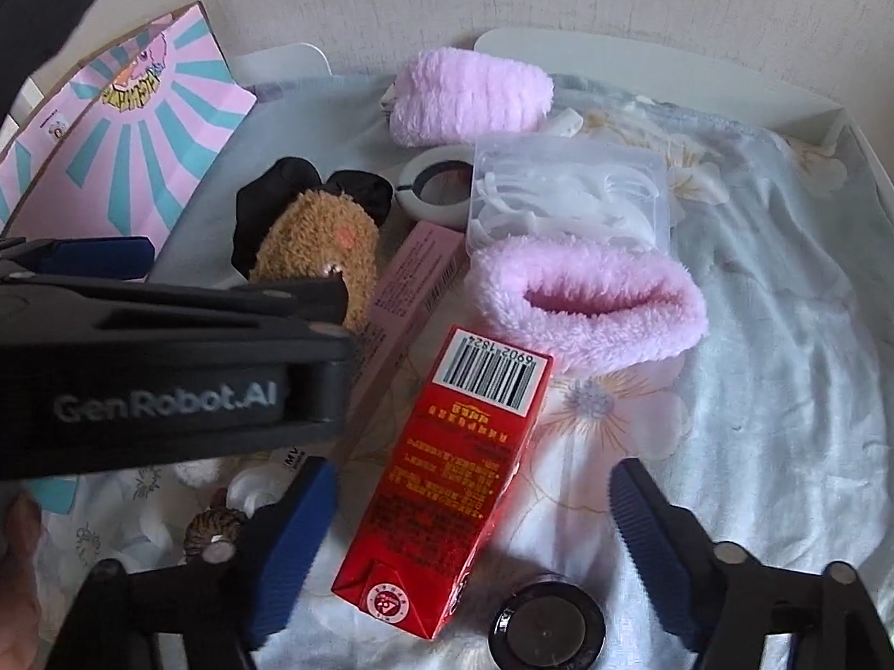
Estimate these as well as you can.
For the red carton at (450, 484), the width is 3.1 centimetres.
